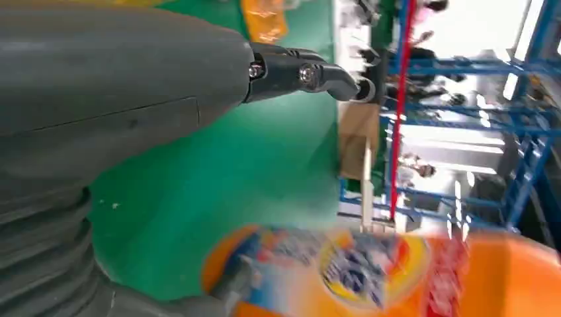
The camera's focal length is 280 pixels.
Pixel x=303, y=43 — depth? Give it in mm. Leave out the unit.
637
